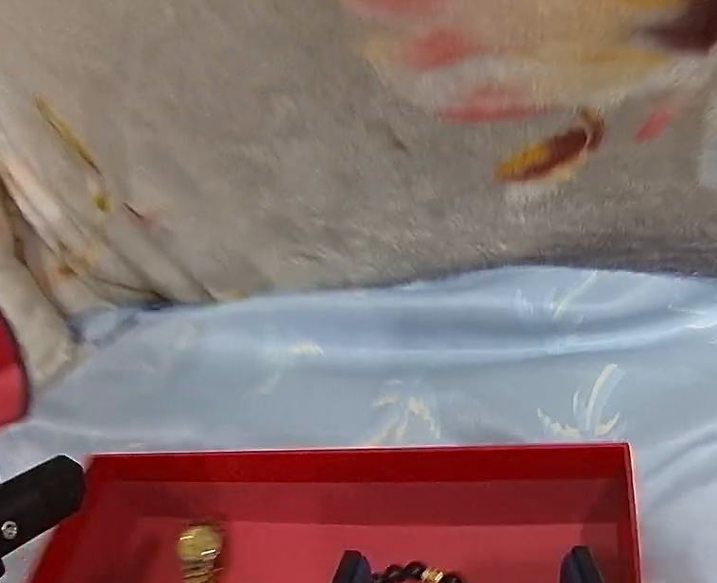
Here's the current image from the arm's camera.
The picture puts pixel 9,206 at a depth of 0.467 m.
The picture puts pixel 599,205 at a depth of 0.255 m.
The picture puts pixel 104,451 at a depth of 0.310 m.
The picture puts pixel 408,395 at a depth of 0.266 m.
The picture puts pixel 215,444 at a depth of 0.291 m.
The picture puts pixel 38,569 at a depth of 0.209 m.
